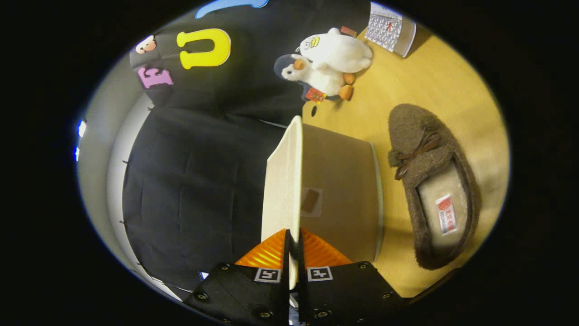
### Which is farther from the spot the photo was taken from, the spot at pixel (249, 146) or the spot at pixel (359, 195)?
The spot at pixel (249, 146)

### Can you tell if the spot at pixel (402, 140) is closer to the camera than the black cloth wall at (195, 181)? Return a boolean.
True

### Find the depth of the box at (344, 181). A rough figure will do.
Approximately 192 mm

